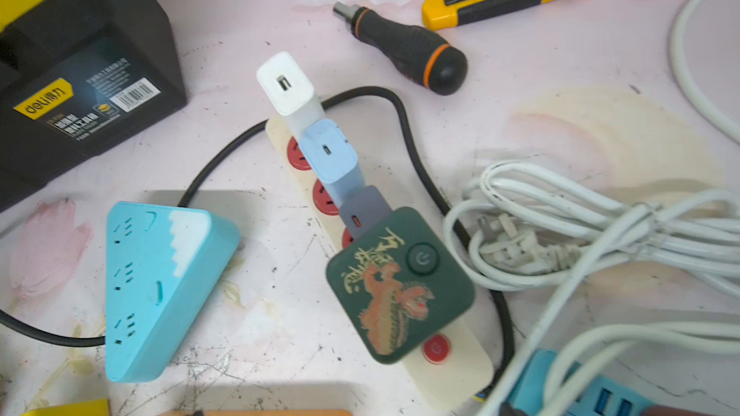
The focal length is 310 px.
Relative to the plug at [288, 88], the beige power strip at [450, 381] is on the right in the image.
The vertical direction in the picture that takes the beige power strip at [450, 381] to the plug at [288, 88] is up.
